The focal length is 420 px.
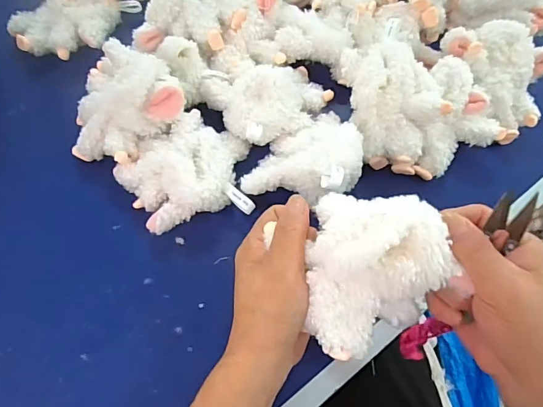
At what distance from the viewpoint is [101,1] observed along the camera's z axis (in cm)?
48.3

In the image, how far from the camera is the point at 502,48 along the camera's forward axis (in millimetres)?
452

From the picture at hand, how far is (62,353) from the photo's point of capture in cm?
36.1

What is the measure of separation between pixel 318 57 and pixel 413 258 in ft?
0.927

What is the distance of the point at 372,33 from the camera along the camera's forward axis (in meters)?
0.476

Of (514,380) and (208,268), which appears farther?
(208,268)

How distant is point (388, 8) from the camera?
0.487 meters

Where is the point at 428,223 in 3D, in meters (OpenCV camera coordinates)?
(0.099, 0.013, 0.266)

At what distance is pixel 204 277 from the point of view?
0.387m

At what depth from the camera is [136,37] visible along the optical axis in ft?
1.493

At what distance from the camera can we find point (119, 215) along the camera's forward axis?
412 millimetres

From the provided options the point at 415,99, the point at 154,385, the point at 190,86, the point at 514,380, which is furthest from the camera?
the point at 190,86

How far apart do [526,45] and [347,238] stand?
13.04 inches

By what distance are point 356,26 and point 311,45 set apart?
6.0 centimetres

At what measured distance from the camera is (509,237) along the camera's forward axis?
0.283 m

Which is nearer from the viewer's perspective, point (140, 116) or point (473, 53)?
point (140, 116)

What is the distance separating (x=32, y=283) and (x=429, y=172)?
1.302 ft

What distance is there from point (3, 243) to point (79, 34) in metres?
0.243

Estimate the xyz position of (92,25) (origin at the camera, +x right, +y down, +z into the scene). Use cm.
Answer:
(-20.0, -19.9, 46.6)

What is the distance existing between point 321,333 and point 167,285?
0.534 ft

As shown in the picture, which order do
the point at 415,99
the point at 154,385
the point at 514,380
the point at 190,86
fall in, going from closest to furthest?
the point at 514,380, the point at 154,385, the point at 415,99, the point at 190,86

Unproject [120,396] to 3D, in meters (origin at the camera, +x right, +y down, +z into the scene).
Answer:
(-0.124, 0.159, 0.344)
